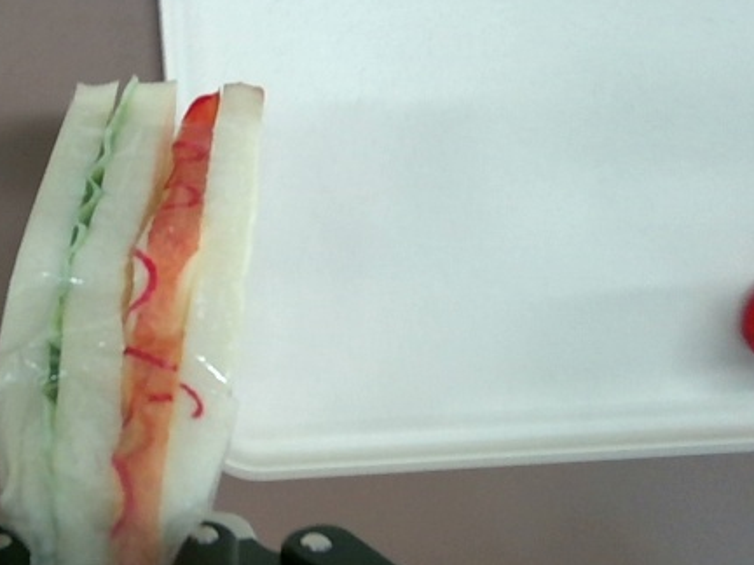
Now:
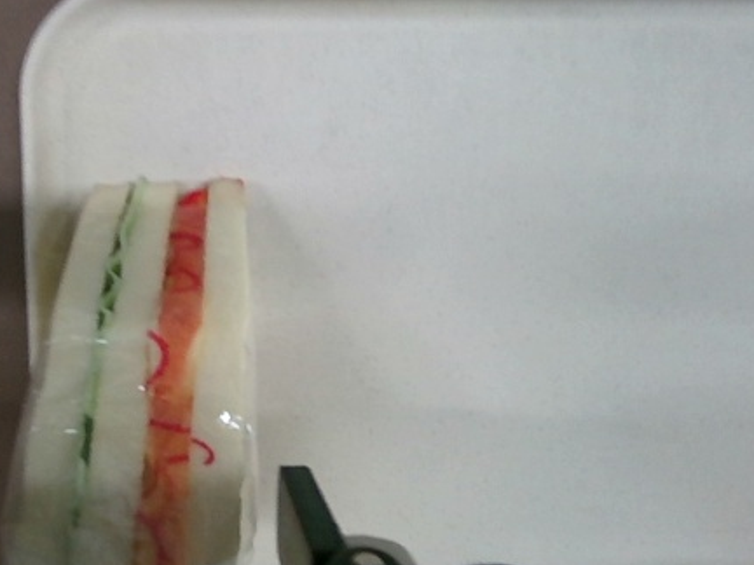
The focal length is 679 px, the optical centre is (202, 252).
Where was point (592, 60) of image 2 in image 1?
out of view
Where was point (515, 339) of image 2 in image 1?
[523, 131]
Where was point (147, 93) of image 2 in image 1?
out of view
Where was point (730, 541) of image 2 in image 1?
[672, 270]
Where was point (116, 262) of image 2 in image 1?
moved
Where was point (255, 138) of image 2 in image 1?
out of view
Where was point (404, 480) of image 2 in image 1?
[441, 241]
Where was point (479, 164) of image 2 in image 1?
out of view
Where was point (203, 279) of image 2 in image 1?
moved
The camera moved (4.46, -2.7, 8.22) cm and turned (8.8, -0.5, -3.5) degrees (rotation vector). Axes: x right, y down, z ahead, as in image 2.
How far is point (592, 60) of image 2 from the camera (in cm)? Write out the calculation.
Match in image 1: out of view, so can't triangulate
Depth by eye ≈ 20.9 cm
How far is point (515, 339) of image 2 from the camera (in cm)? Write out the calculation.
Match in image 1: (523, 131)
Lens distortion: small
Corrected for the turn = (523, 131) rotated by (-8.8, 0.5, 3.5) degrees = (530, 256)
Shift in y = 256 − 339 = -83 px
Pixels from centre = 256 − 252 = 4 px
Depth = (focal length × move down − pixels from centre × move ahead) / shift = (679 × (-2.7) − 4 × 8.22) / (-83) = (-1833.3 − 32.88) / (-83) = -1866.18 / (-83) = 22.5 cm
